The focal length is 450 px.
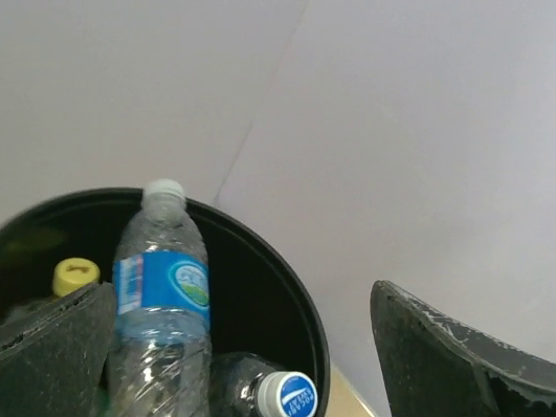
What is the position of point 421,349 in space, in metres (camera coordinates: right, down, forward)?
(0.032, 0.032, 0.103)

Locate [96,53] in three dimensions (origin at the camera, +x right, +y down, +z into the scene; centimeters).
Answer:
(-18.4, -15.6, 45.1)

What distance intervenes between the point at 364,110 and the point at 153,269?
1.314 ft

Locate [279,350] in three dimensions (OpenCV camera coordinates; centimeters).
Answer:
(0.1, 11.1, 35.1)

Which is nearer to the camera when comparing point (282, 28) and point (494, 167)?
point (494, 167)

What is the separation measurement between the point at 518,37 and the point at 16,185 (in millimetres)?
558

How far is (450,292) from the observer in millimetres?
552

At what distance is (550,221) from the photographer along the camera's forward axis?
0.465 metres

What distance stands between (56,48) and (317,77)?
13.40 inches

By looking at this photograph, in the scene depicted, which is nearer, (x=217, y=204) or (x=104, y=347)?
(x=104, y=347)

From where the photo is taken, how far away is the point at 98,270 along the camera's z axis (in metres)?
0.359

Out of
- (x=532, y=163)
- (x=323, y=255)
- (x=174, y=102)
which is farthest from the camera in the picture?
(x=323, y=255)

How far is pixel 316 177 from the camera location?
661 millimetres

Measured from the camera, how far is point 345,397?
2.063 ft

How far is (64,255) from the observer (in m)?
0.334

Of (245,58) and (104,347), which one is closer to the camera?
(104,347)

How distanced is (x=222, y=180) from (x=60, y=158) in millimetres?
328

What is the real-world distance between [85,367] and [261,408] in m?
0.168

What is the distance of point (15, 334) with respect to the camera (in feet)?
0.307

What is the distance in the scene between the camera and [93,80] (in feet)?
1.543

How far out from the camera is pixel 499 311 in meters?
0.516

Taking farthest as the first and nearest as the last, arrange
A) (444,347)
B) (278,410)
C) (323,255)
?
(323,255)
(278,410)
(444,347)

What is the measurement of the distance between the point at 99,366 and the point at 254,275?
0.805 ft
